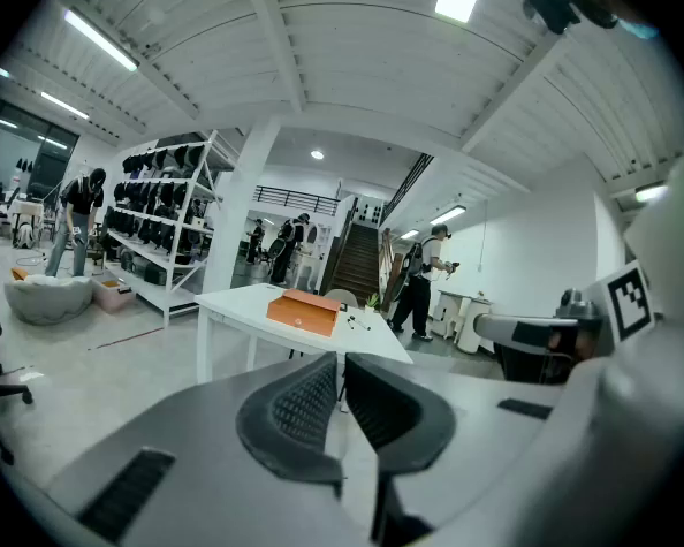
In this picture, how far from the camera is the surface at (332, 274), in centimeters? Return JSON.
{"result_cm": 390.4}
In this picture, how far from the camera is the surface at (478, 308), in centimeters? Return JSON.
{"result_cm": 208.9}
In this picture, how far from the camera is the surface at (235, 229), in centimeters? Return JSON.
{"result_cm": 180.6}
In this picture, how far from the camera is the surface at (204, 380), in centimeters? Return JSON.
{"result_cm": 56.1}
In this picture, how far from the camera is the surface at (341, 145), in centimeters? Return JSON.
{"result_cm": 586.4}
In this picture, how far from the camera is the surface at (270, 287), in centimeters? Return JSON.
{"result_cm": 106.7}
